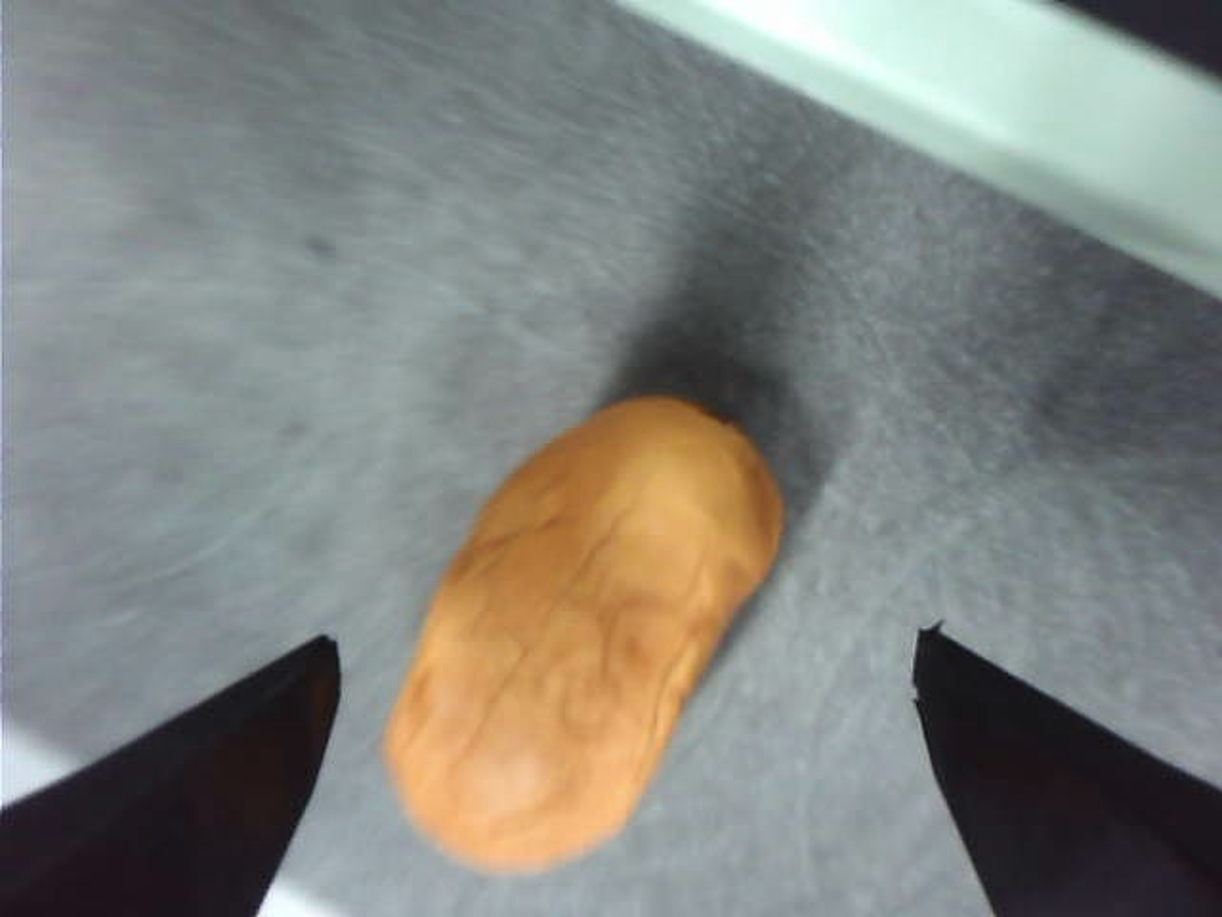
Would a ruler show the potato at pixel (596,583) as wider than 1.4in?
yes

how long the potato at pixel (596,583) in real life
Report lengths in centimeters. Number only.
9

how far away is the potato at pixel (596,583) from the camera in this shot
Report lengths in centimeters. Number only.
14

